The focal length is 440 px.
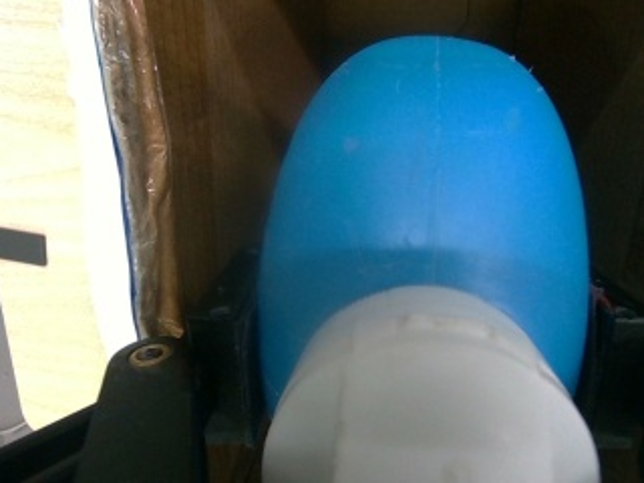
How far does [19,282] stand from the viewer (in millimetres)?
328

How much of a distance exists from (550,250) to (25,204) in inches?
13.04

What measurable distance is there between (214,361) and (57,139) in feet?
0.870

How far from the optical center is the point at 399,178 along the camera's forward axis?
0.074 m

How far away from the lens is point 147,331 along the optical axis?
0.283 ft

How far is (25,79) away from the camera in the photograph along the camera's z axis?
272 mm

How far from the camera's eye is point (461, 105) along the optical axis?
0.075m

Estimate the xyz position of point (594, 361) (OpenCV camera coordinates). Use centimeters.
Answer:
(5.0, 2.2, 7.6)

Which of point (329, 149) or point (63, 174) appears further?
point (63, 174)

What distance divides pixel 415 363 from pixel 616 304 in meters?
0.047

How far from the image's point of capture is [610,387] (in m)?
0.073

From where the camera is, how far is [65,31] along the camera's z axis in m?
0.261

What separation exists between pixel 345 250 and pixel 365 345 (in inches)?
0.80

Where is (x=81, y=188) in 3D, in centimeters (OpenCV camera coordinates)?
(-15.2, -3.4, 29.1)

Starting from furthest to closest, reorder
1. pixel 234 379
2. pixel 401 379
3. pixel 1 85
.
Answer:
1. pixel 1 85
2. pixel 234 379
3. pixel 401 379

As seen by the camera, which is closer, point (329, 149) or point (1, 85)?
point (329, 149)

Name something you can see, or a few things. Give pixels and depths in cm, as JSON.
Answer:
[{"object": "blue bottle", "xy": [425, 192], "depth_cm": 7.2}, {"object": "white ribbed cap", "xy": [425, 403], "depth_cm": 5.3}]

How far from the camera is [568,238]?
76mm
